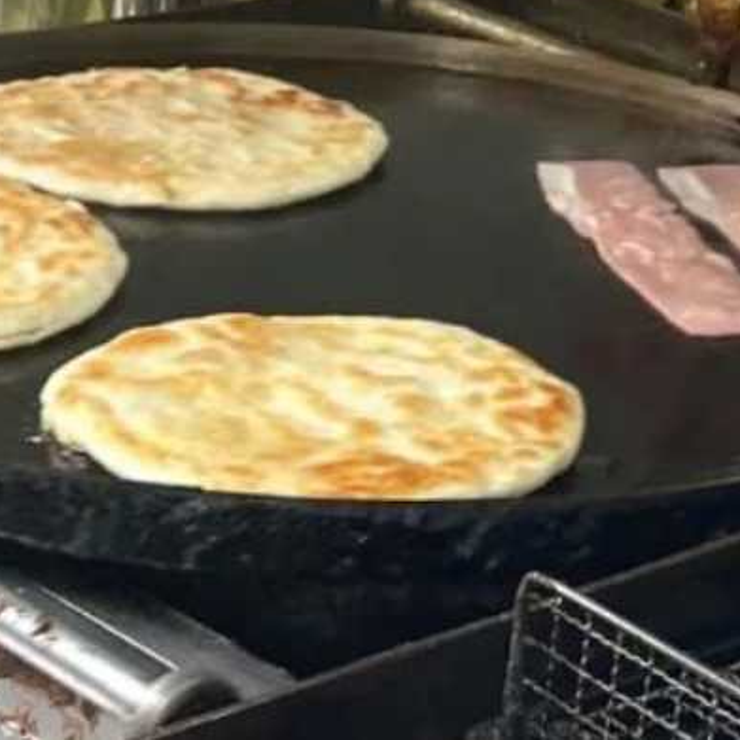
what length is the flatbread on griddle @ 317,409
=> around 0.19 meters
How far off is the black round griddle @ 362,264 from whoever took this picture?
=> around 1.56 meters
